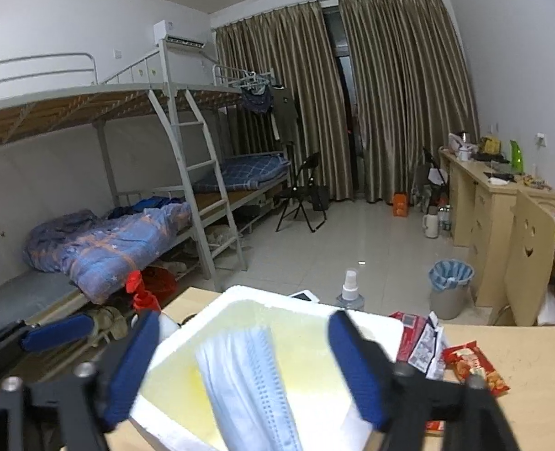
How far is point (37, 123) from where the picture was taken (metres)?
1.266 m
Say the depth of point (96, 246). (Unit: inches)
47.7 in
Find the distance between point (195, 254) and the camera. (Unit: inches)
91.9 in
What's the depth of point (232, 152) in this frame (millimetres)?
4013 mm
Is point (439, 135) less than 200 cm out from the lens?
no
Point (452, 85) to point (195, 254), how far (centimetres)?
340.3 cm
